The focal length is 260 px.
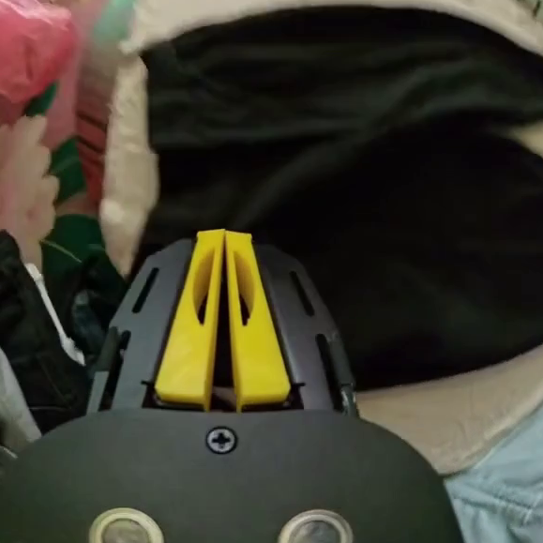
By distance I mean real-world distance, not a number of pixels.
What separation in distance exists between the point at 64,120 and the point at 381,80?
1.952ft

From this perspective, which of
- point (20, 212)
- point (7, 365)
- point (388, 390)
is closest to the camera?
point (7, 365)

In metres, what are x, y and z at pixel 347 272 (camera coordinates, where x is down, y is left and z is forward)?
(0.002, -0.078, 0.267)

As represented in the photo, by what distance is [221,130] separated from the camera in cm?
27.6

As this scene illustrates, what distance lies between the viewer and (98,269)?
33.3 cm

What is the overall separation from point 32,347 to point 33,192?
37.9 cm

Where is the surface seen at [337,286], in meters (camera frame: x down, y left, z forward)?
(0.016, -0.067, 0.267)

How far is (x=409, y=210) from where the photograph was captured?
0.270 m

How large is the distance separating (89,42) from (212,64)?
0.285m

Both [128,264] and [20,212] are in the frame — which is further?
[20,212]

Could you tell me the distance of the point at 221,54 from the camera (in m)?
0.282

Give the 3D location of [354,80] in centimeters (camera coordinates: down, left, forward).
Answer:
(-24.3, -12.1, 28.3)

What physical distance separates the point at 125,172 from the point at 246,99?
0.176m

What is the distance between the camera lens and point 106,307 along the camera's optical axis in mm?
322

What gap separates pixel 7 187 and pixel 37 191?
0.417 ft

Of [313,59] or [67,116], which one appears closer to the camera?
[313,59]

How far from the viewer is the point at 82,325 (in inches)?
10.69

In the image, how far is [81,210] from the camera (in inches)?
14.32

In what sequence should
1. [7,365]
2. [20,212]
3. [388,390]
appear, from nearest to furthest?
1. [7,365]
2. [388,390]
3. [20,212]

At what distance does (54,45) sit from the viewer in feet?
1.096

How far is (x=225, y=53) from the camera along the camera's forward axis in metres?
0.282

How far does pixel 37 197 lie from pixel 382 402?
657 mm

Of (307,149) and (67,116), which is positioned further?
(67,116)
